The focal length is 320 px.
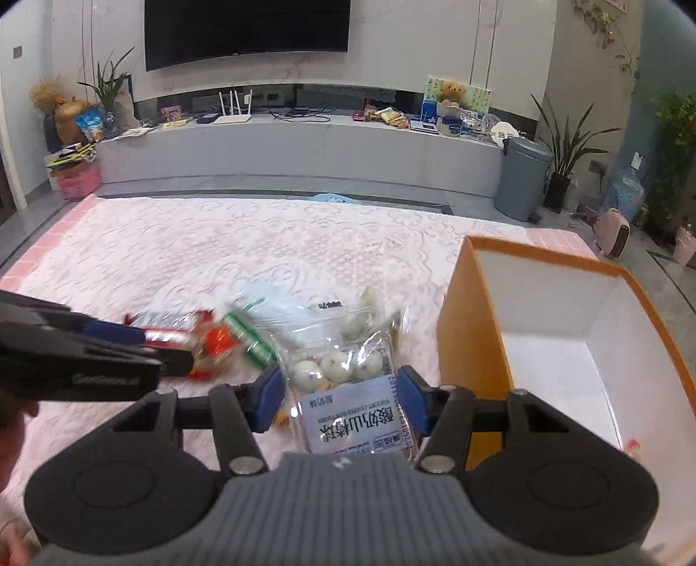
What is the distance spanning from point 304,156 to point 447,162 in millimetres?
737

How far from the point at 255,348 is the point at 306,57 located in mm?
1741

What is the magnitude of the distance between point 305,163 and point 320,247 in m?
1.316

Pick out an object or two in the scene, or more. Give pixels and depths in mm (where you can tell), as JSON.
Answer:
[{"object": "orange box", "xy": [474, 343], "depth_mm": 217}, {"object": "clear bag", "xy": [348, 319]}, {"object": "clear snack pack", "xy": [348, 392]}, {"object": "red packet", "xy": [170, 324], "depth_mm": 290}, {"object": "lace tablecloth", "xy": [195, 270]}, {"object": "green packet", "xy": [250, 340], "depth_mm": 288}]

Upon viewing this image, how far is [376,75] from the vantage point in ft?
4.820

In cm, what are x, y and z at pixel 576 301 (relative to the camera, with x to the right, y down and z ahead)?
(25.5, 0.8, 29.6)

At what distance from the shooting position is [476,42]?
4.145 ft

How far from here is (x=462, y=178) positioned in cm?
158.0

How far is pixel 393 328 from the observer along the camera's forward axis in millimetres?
292

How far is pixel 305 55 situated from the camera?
1.402 m

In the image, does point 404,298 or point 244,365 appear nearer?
point 244,365

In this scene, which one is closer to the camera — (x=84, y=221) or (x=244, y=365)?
(x=244, y=365)

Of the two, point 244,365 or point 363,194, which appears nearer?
point 244,365

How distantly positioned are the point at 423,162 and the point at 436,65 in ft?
1.929

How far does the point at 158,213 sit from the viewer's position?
51.2cm

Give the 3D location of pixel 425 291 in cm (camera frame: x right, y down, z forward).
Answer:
(9.6, -0.4, 38.6)

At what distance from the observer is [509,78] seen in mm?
1368

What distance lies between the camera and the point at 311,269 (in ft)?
1.330
